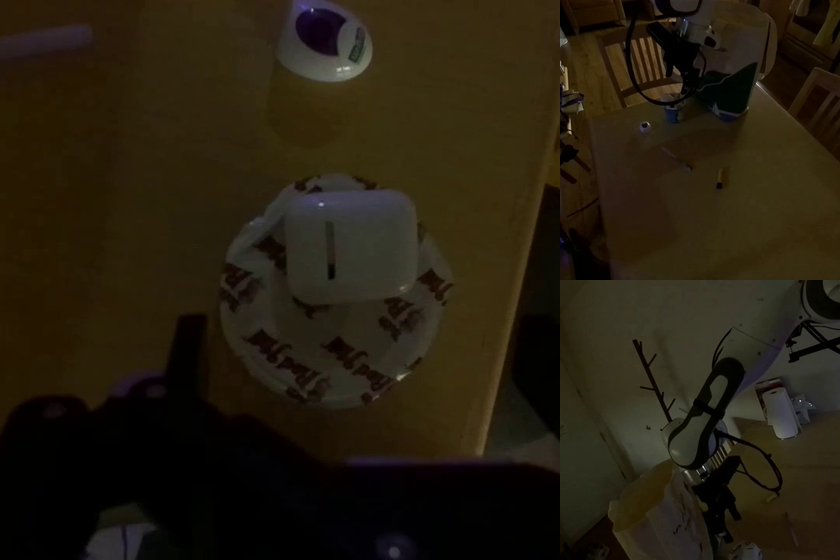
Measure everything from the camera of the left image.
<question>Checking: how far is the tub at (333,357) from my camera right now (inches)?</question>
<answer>9.6 inches.</answer>
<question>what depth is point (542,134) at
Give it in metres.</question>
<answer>0.348 metres.</answer>
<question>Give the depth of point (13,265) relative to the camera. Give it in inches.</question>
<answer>11.4 inches.</answer>
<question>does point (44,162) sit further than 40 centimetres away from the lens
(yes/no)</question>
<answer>No.</answer>
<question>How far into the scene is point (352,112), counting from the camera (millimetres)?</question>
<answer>324 millimetres.</answer>
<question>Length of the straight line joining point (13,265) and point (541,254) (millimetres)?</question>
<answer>611 millimetres.</answer>
